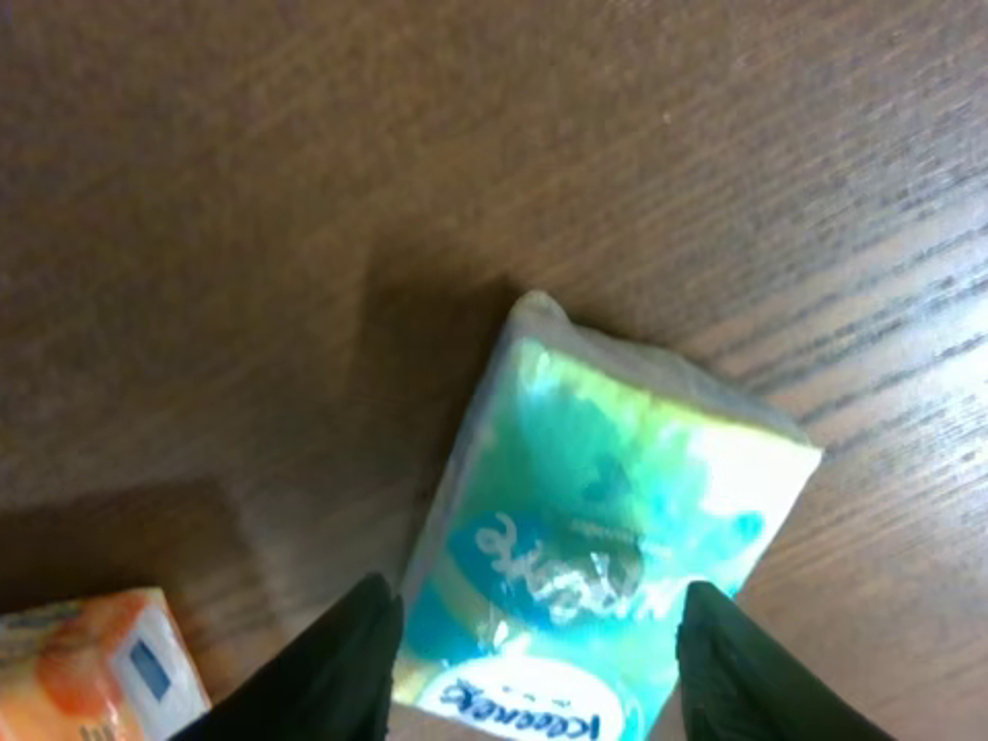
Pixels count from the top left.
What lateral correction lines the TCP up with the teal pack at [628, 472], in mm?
About 14 mm right.
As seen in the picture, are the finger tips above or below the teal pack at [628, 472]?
The finger tips appear below the teal pack at [628, 472] in the picture.
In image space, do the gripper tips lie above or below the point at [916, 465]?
In the photo, the gripper tips are below the point at [916, 465].
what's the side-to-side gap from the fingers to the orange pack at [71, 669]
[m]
Around 0.08 m left.
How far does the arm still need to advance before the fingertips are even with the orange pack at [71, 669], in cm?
About 1 cm, forward only.
